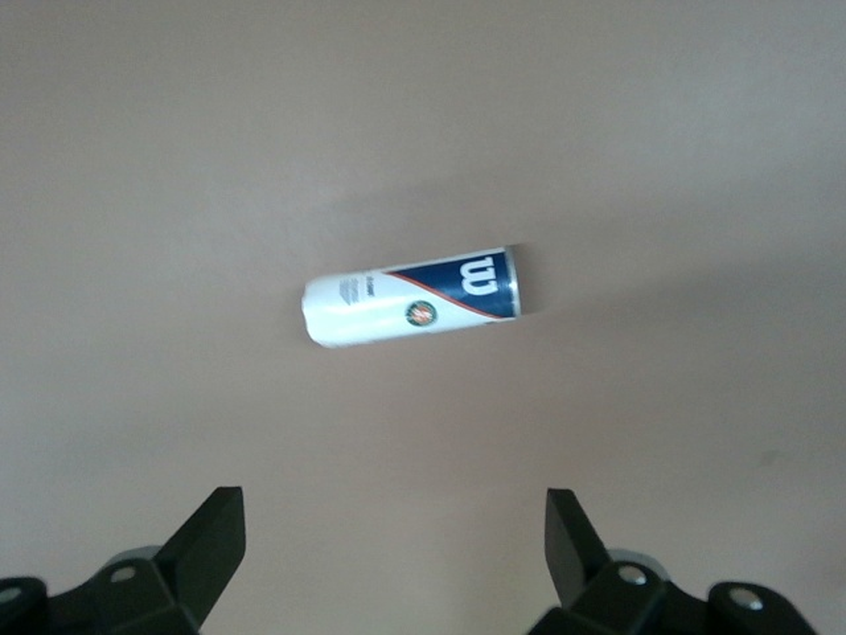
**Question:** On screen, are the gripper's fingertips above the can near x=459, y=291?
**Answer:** No.

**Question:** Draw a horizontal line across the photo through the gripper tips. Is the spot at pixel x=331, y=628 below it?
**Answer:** Yes.

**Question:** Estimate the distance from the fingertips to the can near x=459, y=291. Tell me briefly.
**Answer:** Around 33.4 cm to the can near x=459, y=291.

